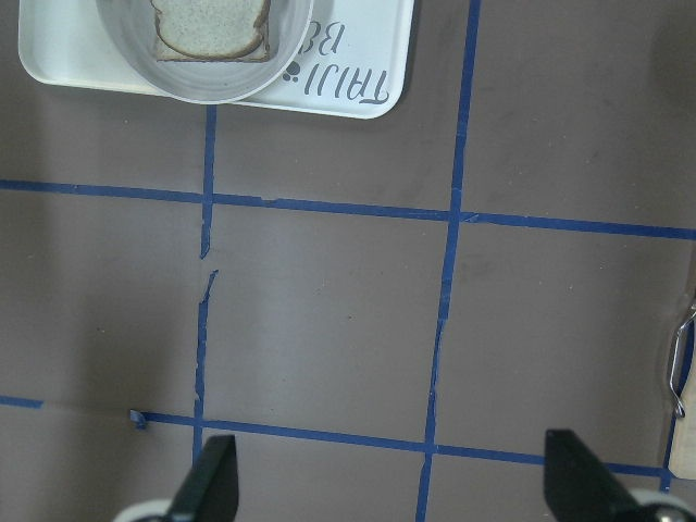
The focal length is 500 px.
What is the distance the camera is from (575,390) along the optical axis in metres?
0.500

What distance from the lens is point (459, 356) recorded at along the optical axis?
1.662ft

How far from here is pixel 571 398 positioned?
0.502 meters

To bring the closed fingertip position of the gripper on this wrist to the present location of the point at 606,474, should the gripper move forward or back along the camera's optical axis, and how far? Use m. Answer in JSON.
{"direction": "back", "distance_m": 0.041}

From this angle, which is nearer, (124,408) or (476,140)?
(476,140)

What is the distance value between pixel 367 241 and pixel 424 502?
283mm

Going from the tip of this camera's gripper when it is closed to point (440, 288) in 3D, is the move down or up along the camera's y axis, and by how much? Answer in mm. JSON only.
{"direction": "up", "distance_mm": 29}

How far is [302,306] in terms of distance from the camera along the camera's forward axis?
51.4cm

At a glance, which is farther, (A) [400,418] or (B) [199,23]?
(A) [400,418]

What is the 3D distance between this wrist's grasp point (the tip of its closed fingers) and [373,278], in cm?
34.7

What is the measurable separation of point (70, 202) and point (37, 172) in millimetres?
47

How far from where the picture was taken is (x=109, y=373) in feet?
1.780

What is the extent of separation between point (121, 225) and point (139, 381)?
168 mm

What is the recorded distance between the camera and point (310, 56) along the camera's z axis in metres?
0.480

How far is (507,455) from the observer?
1.691 feet

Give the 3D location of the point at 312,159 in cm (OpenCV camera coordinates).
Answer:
(-4.1, -9.7, 49.4)

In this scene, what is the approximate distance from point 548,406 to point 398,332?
168 mm

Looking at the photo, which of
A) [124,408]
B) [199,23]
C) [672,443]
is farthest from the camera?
[124,408]

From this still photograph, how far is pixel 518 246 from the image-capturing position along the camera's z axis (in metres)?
0.487

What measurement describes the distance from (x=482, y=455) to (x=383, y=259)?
0.746 ft

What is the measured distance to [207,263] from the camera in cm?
51.5

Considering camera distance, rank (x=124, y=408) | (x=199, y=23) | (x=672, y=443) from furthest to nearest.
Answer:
(x=124, y=408) → (x=672, y=443) → (x=199, y=23)

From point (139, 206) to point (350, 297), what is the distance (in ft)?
0.771

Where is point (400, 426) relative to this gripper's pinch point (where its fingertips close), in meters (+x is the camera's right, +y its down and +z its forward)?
(0.037, 0.116, 0.362)

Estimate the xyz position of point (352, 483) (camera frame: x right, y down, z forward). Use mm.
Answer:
(-2, 240, 535)

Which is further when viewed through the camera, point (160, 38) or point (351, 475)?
point (351, 475)

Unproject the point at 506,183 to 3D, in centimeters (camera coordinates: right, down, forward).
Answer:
(14.5, -7.1, 48.1)
